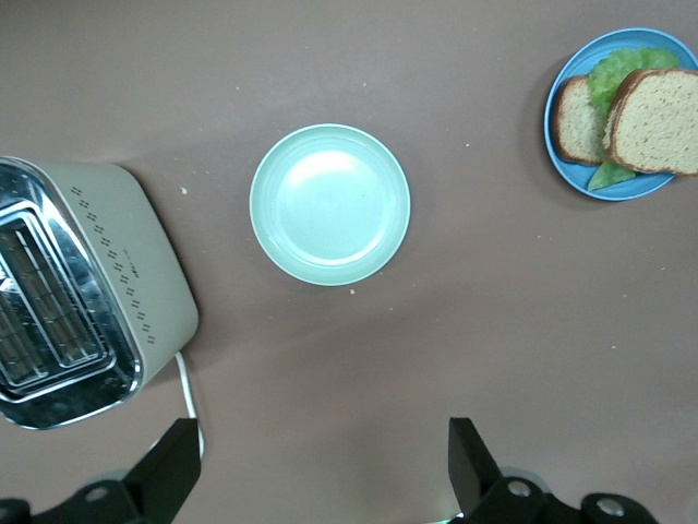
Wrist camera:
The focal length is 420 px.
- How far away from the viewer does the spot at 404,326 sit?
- Maybe 58.1 cm.
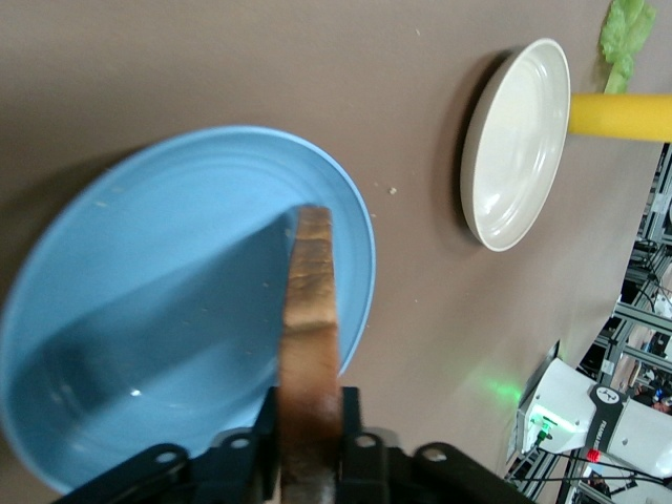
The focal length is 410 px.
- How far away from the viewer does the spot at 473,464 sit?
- Maybe 10.6 cm.
